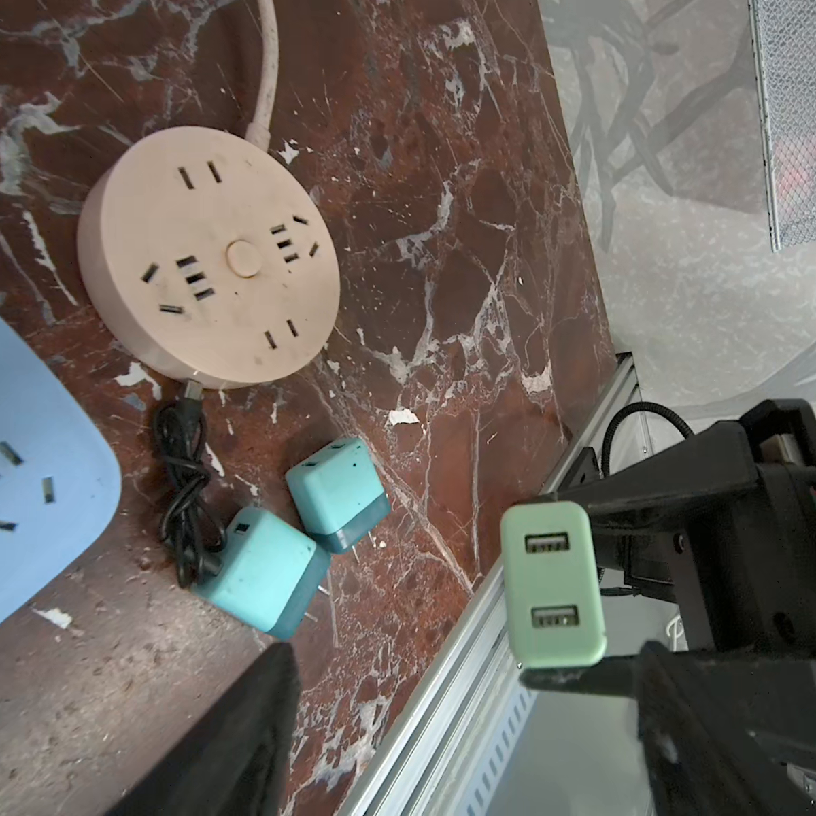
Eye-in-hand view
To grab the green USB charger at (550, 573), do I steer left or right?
right

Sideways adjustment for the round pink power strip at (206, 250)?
left by 10.5cm

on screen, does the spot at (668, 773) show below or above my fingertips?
below

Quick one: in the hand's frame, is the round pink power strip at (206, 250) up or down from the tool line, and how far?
up by 5.7cm

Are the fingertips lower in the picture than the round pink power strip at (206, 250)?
yes

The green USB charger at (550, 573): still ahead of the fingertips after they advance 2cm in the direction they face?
yes

